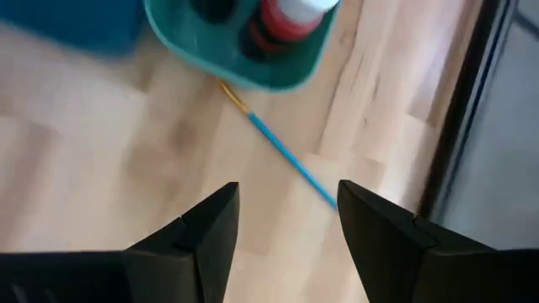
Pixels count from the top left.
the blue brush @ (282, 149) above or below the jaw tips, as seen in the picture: above
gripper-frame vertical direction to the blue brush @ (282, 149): down
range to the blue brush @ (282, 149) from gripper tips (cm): 12.6
